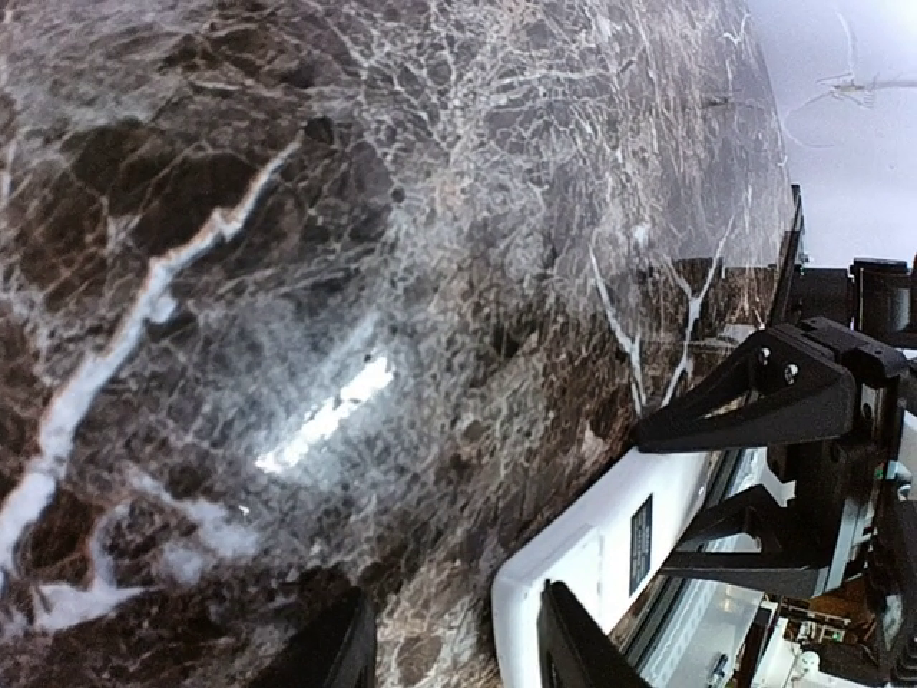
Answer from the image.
gap fingertips the black label:
0.082 m
